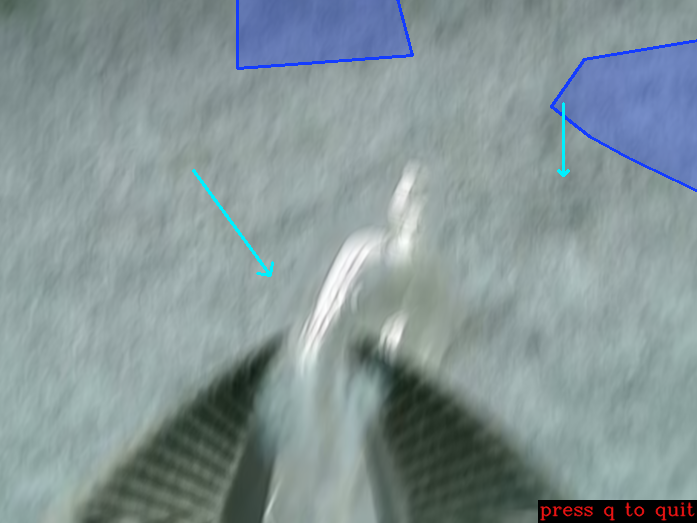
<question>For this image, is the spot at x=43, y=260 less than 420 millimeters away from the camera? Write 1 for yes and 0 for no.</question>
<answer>1</answer>
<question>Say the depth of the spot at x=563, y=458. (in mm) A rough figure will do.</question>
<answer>170</answer>
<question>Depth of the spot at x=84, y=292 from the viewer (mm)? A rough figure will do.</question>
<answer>211</answer>
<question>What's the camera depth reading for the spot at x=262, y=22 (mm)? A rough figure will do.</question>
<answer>260</answer>
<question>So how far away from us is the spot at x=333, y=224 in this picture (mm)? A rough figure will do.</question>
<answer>211</answer>
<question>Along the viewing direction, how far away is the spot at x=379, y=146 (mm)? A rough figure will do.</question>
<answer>223</answer>
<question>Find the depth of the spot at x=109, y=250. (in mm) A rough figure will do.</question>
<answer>218</answer>
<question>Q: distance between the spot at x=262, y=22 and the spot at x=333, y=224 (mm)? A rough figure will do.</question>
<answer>97</answer>
